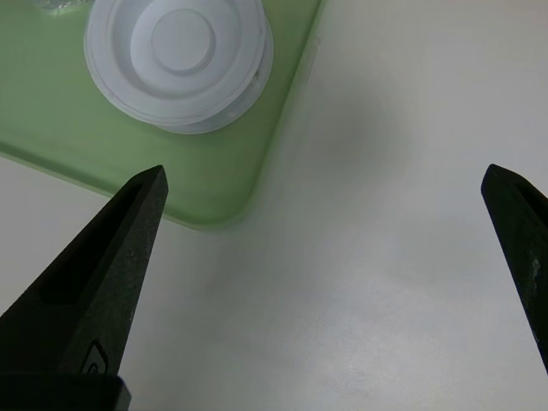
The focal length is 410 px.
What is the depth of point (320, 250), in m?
0.260
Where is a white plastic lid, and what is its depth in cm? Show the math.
Position in the image: (178, 23)
Edge pixels: (84, 45), (264, 45)
Size in the image = 264 - 84 = 180 px
True size ~ 10.4 cm
Depth = focal length * true size / size in the image = 410 * 10.4 / 180 = 23.7 cm
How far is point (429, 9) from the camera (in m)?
0.258
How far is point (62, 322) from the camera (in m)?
0.068
